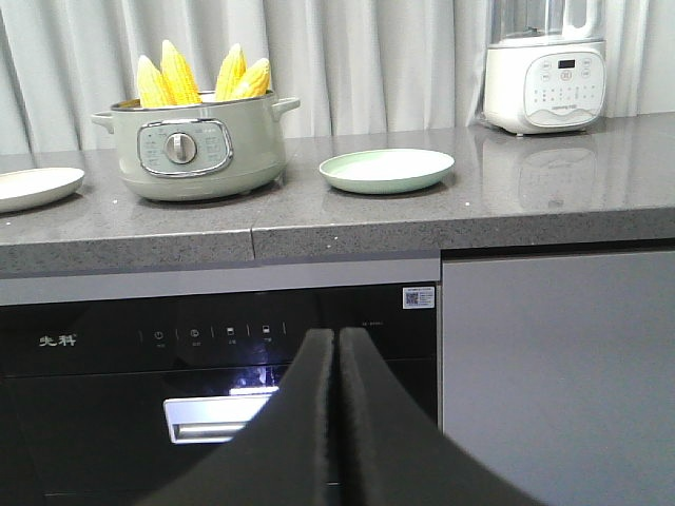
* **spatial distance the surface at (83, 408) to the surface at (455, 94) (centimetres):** 94.3
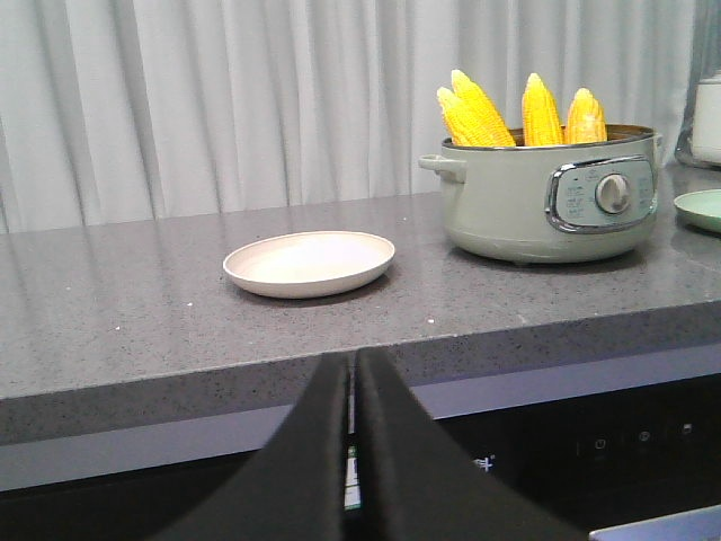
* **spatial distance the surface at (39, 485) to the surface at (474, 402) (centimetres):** 37.5
